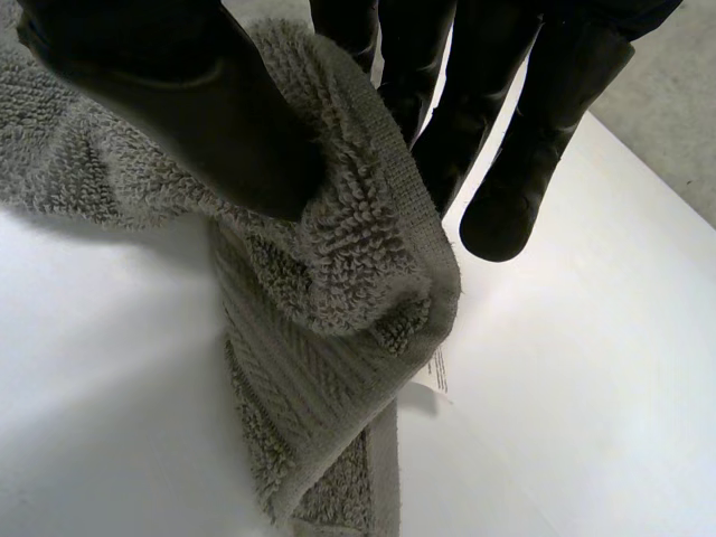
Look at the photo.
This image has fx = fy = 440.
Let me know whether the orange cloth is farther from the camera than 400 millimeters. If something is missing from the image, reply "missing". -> missing
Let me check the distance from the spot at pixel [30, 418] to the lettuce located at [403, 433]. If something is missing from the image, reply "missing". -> missing
